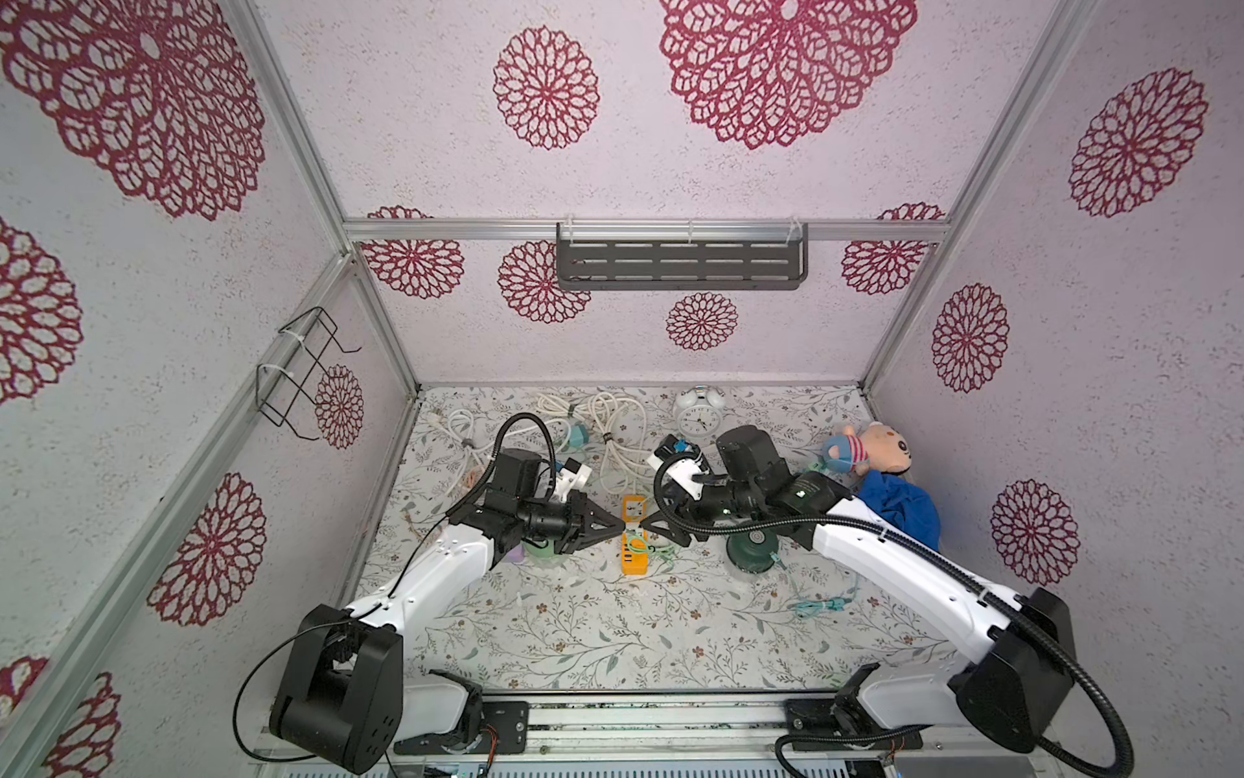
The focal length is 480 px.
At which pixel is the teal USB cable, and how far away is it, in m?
(805, 607), 0.868 m
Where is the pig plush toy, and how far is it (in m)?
(880, 449), 1.014 m
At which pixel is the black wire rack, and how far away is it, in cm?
(291, 389), 77.5 cm
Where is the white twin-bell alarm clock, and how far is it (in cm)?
(698, 415), 107.6 cm
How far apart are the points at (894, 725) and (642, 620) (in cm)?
40.0
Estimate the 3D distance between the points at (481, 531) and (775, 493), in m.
0.366
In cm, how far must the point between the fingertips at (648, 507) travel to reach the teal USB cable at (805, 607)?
36.9
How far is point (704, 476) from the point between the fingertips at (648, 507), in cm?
13.0
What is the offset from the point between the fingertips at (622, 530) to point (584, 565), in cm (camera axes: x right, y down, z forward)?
-7.3, 10.1, 16.2
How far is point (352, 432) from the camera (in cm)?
101.8
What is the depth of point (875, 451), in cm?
101.4
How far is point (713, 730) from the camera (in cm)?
76.6
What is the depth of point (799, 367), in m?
1.255
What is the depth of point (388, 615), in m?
0.455
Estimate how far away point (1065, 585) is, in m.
0.741
